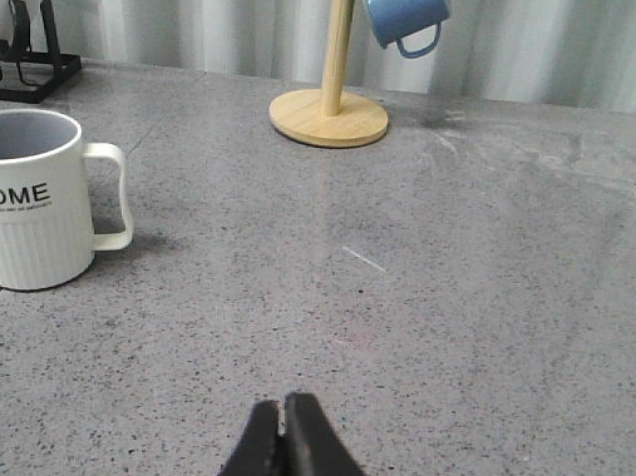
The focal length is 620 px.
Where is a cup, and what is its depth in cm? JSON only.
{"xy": [48, 211], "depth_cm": 38.4}
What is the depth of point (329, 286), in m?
0.432
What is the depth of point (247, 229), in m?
0.487
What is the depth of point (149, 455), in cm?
31.3
